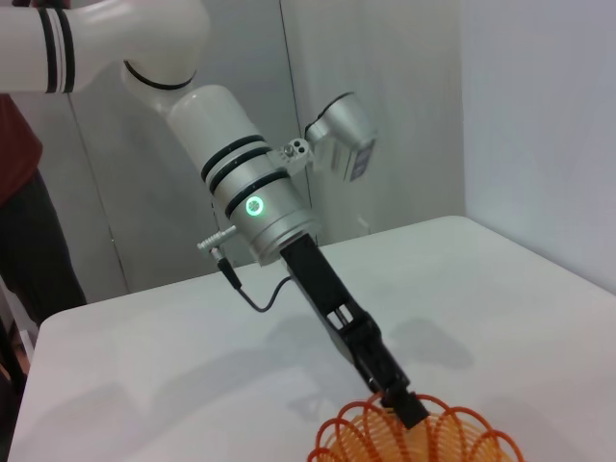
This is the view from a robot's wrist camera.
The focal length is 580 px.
The estimated distance from the surface at (476, 89) to the surface at (89, 168) is 61.8 inches.
The estimated distance from the surface at (208, 150) to the surface at (53, 27) is 5.0 inches.
The estimated distance from the surface at (433, 207) to the surface at (548, 171) is 26.9 inches.
The surface at (53, 27) appears at a camera distance of 15.3 inches.
